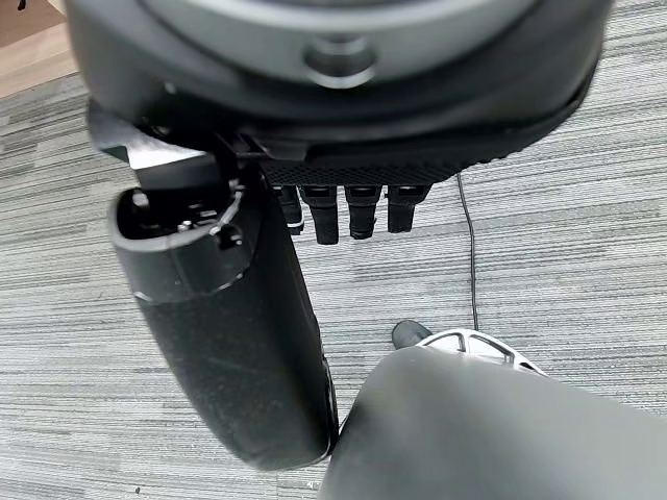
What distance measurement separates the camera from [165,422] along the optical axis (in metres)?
0.674

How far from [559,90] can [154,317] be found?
0.087 m

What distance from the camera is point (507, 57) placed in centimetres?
4.7

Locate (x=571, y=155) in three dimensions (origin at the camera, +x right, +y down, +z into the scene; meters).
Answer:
(0.421, -0.187, 0.560)

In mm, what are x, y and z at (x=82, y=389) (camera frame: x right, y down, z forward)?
(-588, 300, 742)

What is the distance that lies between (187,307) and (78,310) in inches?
37.05

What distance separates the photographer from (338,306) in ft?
2.036

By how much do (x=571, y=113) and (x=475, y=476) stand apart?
80 millimetres

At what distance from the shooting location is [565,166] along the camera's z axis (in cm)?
56.1

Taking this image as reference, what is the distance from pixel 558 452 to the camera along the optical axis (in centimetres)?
7.5

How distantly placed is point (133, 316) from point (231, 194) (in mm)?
816

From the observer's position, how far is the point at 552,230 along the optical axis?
0.551 meters

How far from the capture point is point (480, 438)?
0.077 m

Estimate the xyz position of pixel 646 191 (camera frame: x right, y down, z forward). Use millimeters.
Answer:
(524, -117, 525)

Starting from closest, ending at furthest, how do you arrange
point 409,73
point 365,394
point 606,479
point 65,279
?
point 409,73, point 606,479, point 365,394, point 65,279

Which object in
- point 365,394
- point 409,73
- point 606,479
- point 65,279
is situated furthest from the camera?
point 65,279

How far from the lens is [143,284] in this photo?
2.39 inches

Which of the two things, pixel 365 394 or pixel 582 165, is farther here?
pixel 582 165

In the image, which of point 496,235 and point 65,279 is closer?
point 496,235

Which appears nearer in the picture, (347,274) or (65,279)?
(347,274)

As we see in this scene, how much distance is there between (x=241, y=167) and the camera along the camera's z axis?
0.214ft

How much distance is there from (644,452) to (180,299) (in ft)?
0.351
